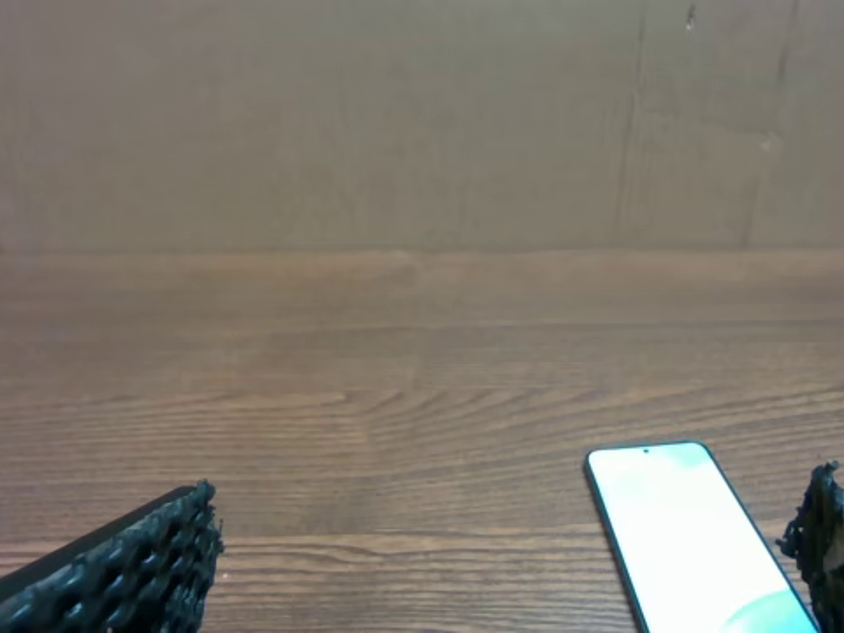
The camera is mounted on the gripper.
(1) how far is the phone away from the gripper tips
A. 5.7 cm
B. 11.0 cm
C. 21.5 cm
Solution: C
